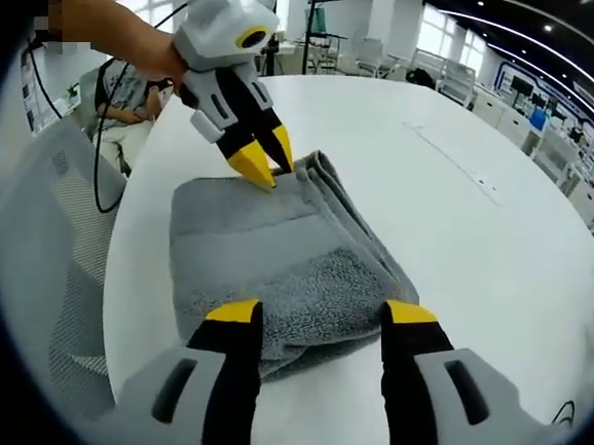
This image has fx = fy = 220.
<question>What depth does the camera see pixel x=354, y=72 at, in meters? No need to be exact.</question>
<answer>2.49 m.</answer>
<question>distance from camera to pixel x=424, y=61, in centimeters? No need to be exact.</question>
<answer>183 cm, roughly.</answer>
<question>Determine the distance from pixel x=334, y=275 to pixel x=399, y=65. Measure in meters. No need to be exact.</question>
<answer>3.58 m or so.</answer>
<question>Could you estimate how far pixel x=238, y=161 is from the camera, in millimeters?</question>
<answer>It's 176 mm away.</answer>
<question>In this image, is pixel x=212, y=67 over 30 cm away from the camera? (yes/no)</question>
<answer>no</answer>
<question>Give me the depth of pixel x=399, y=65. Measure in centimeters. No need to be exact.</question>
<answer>About 235 cm from the camera.</answer>
